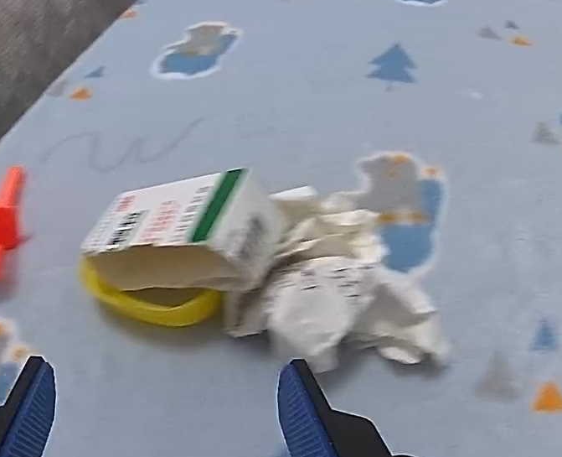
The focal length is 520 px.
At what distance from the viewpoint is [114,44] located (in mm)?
396

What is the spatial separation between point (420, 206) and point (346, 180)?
0.138 ft

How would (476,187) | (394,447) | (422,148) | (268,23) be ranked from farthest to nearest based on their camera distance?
1. (268,23)
2. (422,148)
3. (476,187)
4. (394,447)

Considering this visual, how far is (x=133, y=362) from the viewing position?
0.675 feet

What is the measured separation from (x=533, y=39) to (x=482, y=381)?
0.31 m

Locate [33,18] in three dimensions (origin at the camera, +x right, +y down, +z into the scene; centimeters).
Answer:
(-33.3, -30.2, 61.9)

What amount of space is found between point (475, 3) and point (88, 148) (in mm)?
362

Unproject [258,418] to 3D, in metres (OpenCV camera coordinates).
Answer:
(-0.007, 0.073, 0.190)

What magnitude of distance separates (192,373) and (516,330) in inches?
5.63

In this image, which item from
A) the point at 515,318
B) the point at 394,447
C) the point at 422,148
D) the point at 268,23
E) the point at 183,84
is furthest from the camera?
the point at 268,23

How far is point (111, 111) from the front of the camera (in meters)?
0.33

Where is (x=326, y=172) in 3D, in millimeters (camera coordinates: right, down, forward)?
(25, -30, 278)

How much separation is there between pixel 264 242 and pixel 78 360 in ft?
0.33

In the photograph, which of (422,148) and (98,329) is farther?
(422,148)

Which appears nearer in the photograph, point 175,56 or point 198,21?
point 175,56

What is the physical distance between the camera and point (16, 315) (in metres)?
0.22

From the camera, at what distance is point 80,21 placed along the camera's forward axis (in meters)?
0.70

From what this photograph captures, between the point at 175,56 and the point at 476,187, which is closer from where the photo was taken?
the point at 476,187

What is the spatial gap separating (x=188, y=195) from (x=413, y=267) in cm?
10.9

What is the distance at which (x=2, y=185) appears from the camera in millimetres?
273

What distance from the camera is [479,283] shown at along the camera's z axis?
22.7 centimetres

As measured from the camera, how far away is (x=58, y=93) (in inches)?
13.77

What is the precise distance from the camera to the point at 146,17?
42.6 cm
